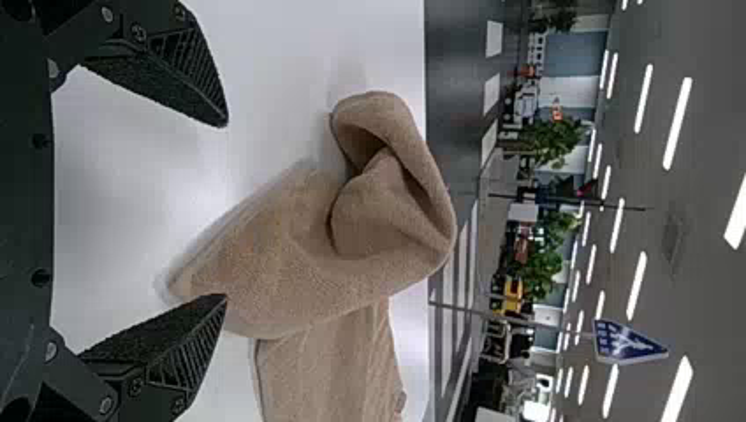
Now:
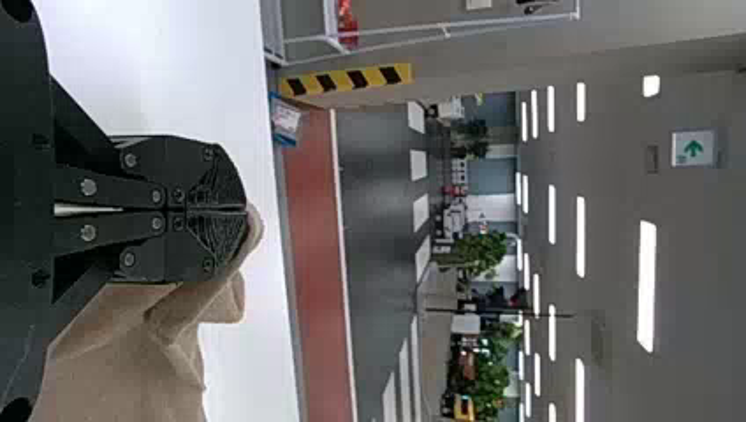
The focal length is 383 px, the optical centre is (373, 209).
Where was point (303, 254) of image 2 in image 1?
hidden
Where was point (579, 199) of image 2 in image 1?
[686, 81]
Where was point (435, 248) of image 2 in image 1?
[501, 134]
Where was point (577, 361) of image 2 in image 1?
[642, 253]
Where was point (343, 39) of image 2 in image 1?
out of view
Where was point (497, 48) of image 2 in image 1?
out of view
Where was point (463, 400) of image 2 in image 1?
[513, 280]
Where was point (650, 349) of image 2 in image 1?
[736, 244]
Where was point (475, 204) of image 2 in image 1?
[550, 88]
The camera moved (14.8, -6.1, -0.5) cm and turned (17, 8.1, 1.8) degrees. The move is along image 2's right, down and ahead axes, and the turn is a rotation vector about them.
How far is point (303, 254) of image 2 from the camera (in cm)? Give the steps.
Same point in image 1: hidden, so can't triangulate
Depth ≈ 257.1 cm
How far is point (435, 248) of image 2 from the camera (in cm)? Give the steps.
Same point in image 1: (501, 134)
Lens distortion: small
With the camera's turn undone = (501, 134) rotated by (-17, -8.1, -1.8) degrees = (441, 247)
Parallax in x = 441 − 435 = 6 px, too small to triangulate
Depth ≈ 931.3 cm
